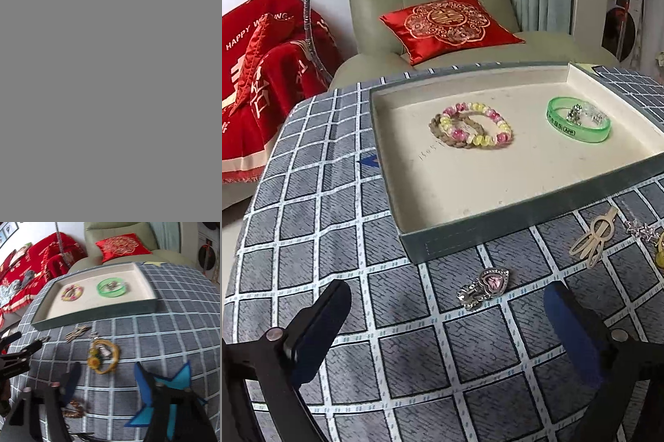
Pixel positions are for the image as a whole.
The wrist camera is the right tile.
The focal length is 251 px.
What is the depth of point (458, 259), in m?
0.157
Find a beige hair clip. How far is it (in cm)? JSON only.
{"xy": [594, 237], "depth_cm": 15.3}
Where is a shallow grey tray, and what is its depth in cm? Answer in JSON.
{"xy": [549, 214], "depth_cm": 16.2}
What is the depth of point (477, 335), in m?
0.126
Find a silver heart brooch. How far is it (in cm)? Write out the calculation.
Position in the image: (483, 285)
Edges: (477, 277), (493, 298)
Span in pixels = sqrt((493 - 477)^2 + (298 - 277)^2) = 26 px
Physical span ≈ 1.6 cm
Depth = focal length * physical span / span in pixels = 251 * 1.6 / 26 = 15.4 cm
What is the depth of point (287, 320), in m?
0.136
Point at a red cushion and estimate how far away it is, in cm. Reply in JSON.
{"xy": [448, 26], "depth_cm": 69.5}
